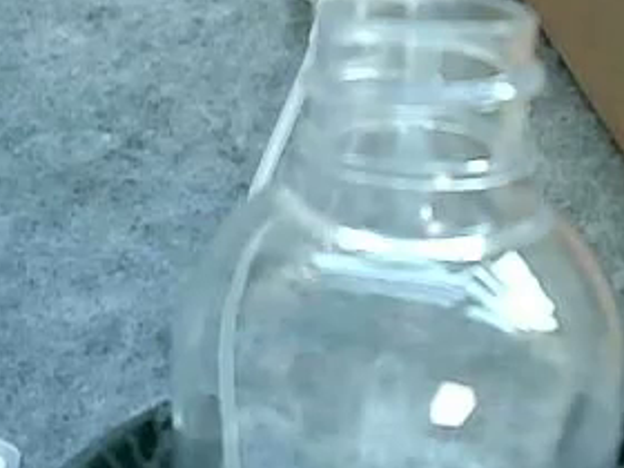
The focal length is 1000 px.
Checking: how far is point <14, 315> from my camera right now? Answer in cm. No need to be exact. Reply in plain English. -> It's about 18 centimeters away.
what's the real distance point <179, 148> to point <14, 315>
Answer in cm. No need to be exact. Reply in plain English. -> About 5 centimeters.
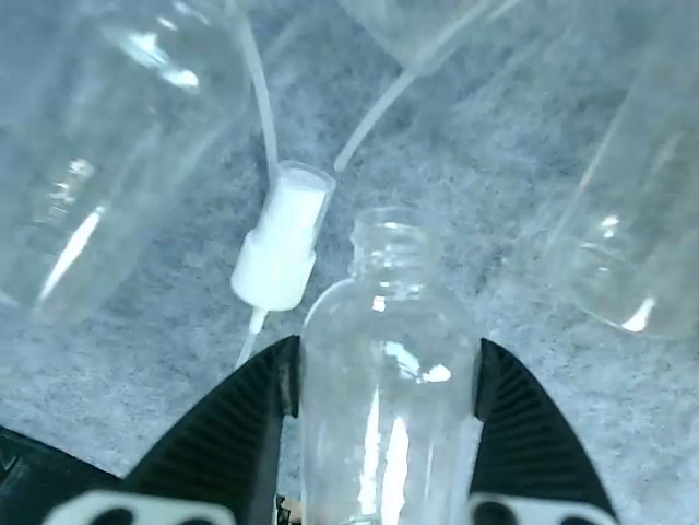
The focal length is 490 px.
Checking: how far is point <222, 360> from my camera right now? Answer in cm. No need to be exact. Reply in plain English. -> It's about 19 centimeters away.
what's the real distance point <125, 206> to point <604, 335>
Answer in cm. No need to be exact. Reply in plain English. -> About 16 centimeters.
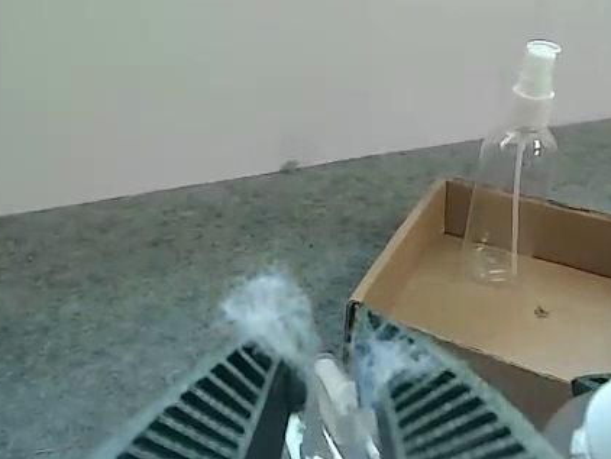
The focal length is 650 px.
Checking: how far is point <462, 424> from my camera right now? Answer in cm. No need to be exact. Reply in plain English. -> It's about 9 centimeters away.
what's the real distance point <462, 424> to point <146, 303>
Answer in cm. No need to be exact. Reply in plain English. -> About 31 centimeters.
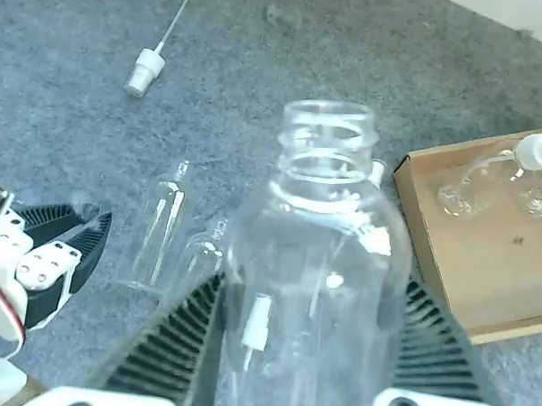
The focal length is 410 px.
Checking: how far is point <29, 179> from my camera right now? Answer in cm. No need to be exact. Reply in plain English. -> It's about 37 centimeters away.
what's the real distance point <415, 357> to point <182, 282>
Answer in cm. No need to be exact. Reply in plain English. -> About 26 centimeters.
